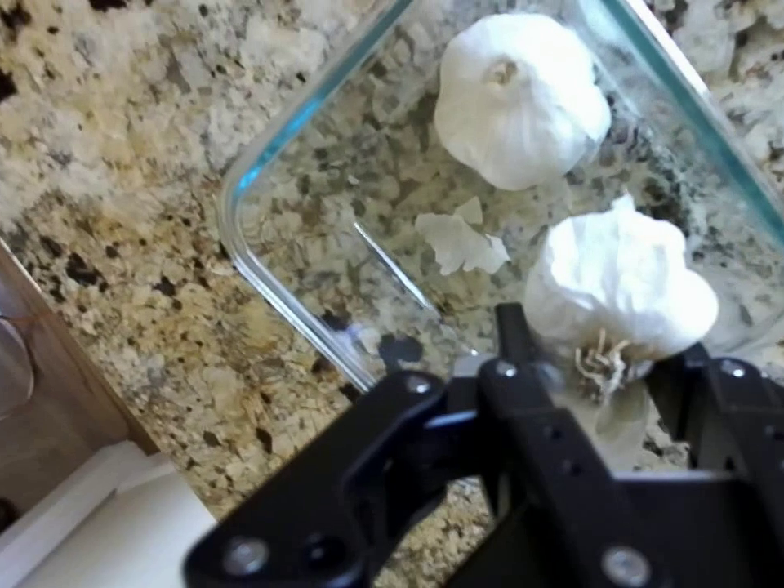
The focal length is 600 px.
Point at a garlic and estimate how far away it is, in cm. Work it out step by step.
Position in the image: (523, 117)
Edges: (434, 125), (594, 74)
Size in the image = sqrt((594 - 434)^2 + (125 - 74)^2) = 168 px
Actual size ≈ 6.0 cm
Depth = focal length * actual size / size in the image = 600 * 6.0 / 168 = 21.4 cm
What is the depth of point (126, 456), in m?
1.752
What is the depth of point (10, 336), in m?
1.689
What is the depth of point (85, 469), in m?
1.719
